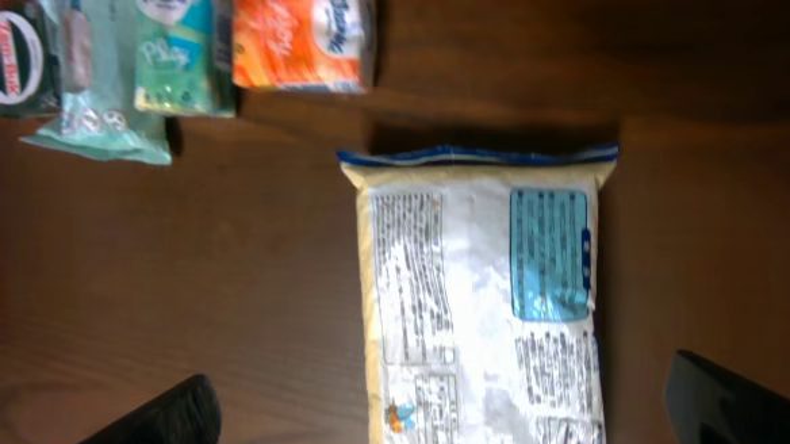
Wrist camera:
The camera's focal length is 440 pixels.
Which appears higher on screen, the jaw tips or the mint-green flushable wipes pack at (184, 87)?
The mint-green flushable wipes pack at (184, 87)
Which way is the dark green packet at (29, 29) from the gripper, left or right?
Left
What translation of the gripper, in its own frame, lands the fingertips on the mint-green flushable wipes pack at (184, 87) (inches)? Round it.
5 in left / 2 in up / 7 in forward
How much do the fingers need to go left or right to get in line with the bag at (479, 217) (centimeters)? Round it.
2 cm right
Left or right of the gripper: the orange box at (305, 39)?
Left
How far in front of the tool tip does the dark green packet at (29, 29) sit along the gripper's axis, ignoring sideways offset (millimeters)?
224 mm
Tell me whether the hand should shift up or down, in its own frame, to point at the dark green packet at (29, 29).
Up
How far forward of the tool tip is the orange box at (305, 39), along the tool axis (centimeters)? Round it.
17 cm
